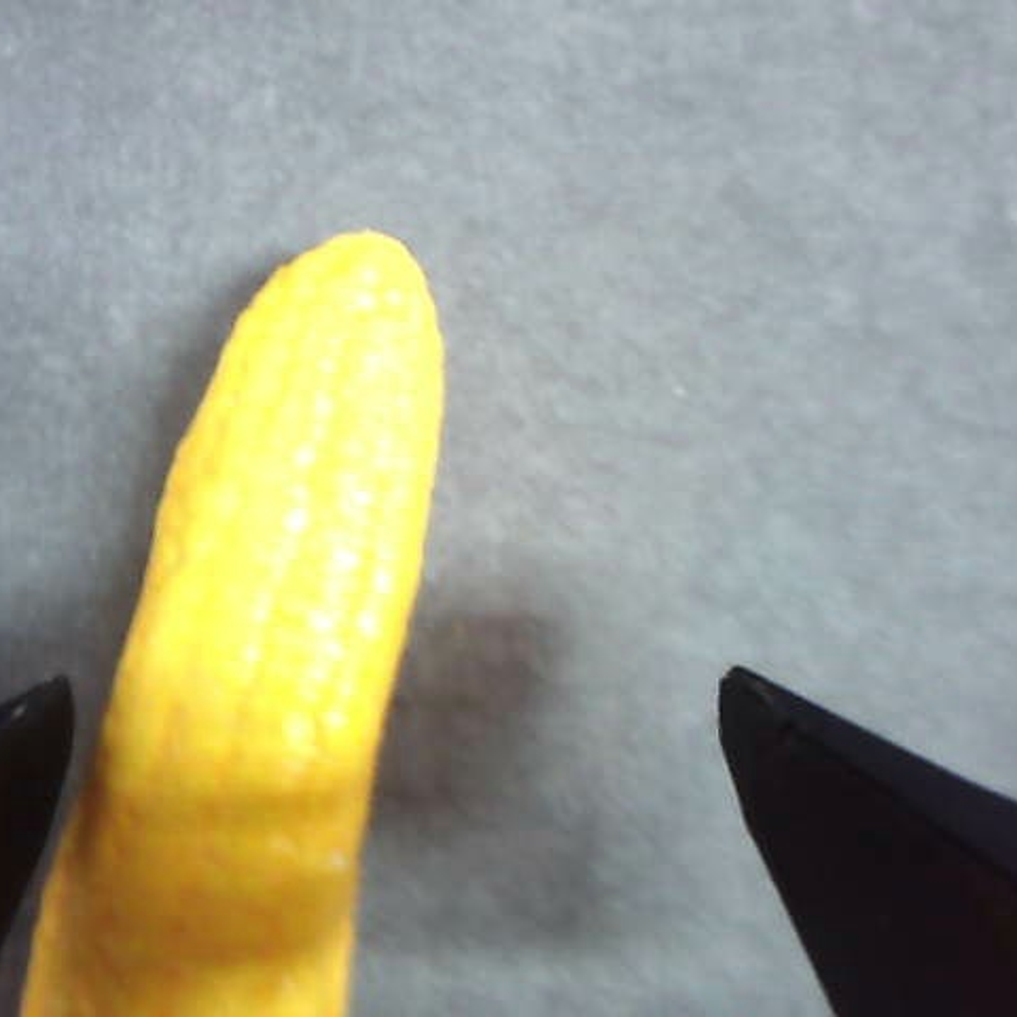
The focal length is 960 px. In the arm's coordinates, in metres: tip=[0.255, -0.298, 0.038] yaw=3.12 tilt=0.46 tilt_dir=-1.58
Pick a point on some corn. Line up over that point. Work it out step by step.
Corn: at (280, 659)
Spot straight below the gripper: (398, 703)
Offset right in the image ~ -0.016 m
Offset up in the image ~ 0.007 m
Image right, in the arm's axes = (cos(yaw), sin(yaw)) = (cos(3.12), sin(3.12)) = (-1.000, 0.022)
Image up, in the arm's axes = (-sin(yaw), cos(yaw)) = (-0.022, -1.000)
Move = offset right * image right + offset up * image up = -0.016 * (-1.000, 0.022) + 0.007 * (-0.022, -1.000) = (0.016, -0.007) m
New position = tip + move = (0.255, -0.298) + (0.016, -0.007) = (0.271, -0.305) m
Distance to move = sqrt(0.016**2 + (-0.007)**2) = 0.017 m
Already lined up (within 0.02 m)? 0.017 < 0.02, so yes
